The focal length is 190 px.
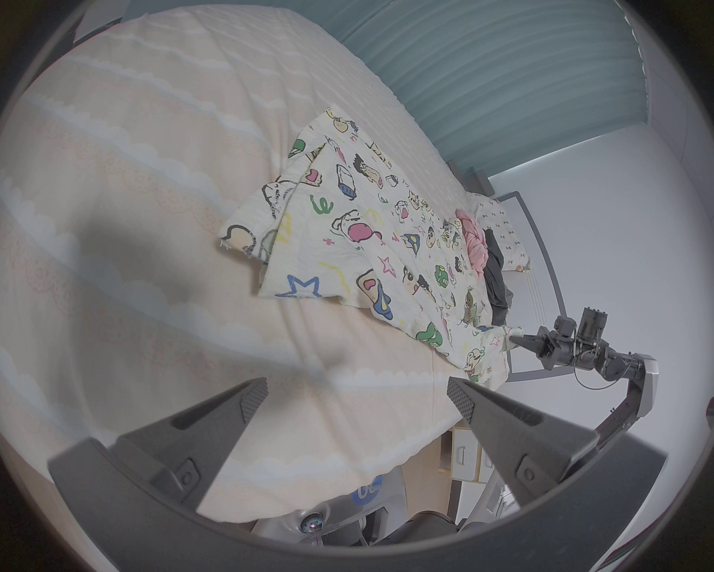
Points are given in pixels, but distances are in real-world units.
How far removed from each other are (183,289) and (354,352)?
12.8 centimetres

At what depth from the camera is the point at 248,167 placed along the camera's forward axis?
122mm

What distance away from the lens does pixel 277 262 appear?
0.321ft

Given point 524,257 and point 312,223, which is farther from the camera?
point 524,257

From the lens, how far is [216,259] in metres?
0.096

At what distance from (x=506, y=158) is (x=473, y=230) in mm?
1422

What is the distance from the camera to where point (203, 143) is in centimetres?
9.7

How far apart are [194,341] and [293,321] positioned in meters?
0.061

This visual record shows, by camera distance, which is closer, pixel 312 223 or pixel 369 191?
pixel 312 223

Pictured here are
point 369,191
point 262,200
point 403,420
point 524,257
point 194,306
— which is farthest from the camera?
point 524,257

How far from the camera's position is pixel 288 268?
101mm

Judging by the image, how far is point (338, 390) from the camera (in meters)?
0.134

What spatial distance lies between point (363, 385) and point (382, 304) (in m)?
0.071

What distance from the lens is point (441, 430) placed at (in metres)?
0.251

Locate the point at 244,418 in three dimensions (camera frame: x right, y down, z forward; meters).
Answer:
(-0.048, 0.057, 0.066)

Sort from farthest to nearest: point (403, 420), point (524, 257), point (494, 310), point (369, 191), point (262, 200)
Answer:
point (524, 257) > point (494, 310) > point (369, 191) > point (403, 420) > point (262, 200)

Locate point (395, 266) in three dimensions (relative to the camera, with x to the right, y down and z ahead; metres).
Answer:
(0.042, -0.022, 0.207)

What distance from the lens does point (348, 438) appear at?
0.419ft

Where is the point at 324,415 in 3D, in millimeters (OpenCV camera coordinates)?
(-23, 90, 120)

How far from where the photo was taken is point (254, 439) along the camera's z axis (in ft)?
0.276

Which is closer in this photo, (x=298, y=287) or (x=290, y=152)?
(x=298, y=287)

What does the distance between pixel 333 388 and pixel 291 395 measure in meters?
0.034

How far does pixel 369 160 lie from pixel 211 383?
0.324 m
